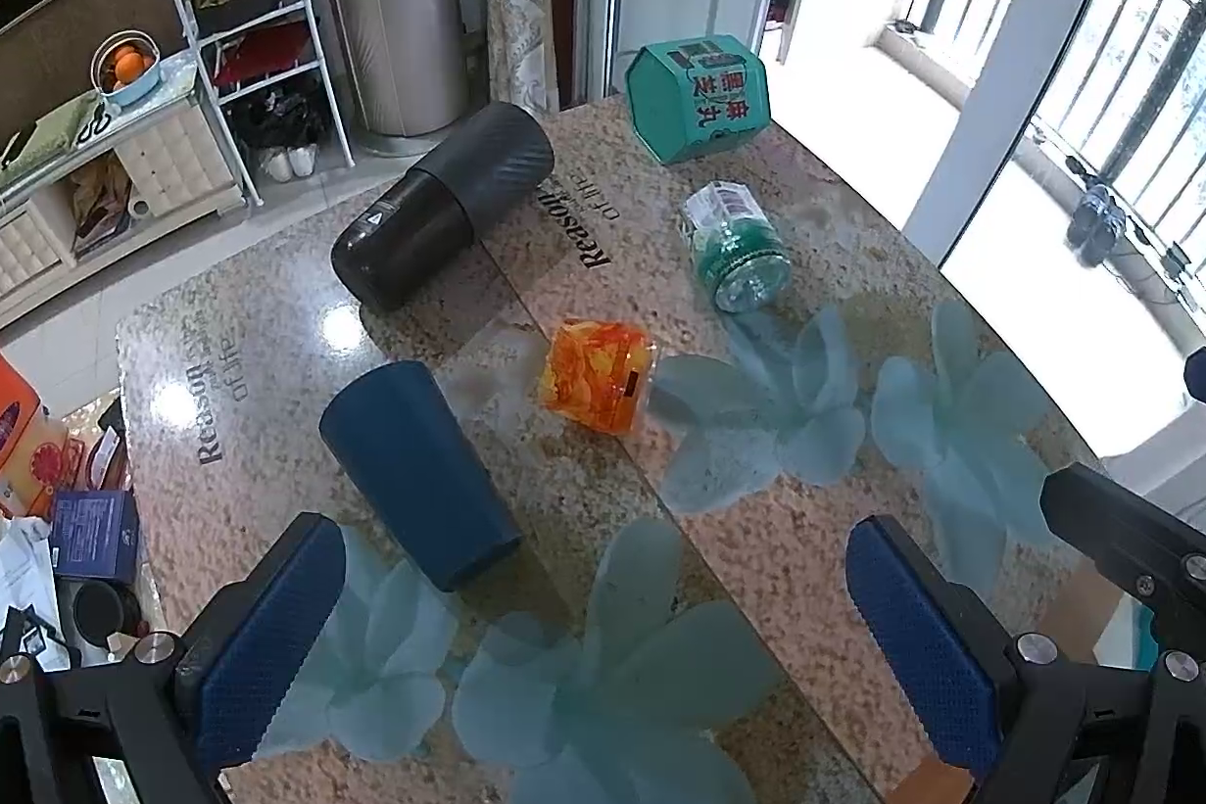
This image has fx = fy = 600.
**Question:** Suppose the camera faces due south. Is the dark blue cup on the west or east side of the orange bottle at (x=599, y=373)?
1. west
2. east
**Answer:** 2

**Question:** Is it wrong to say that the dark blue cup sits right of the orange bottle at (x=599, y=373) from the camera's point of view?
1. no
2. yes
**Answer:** 2

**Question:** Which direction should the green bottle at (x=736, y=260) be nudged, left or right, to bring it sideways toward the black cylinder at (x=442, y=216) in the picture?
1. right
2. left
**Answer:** 2

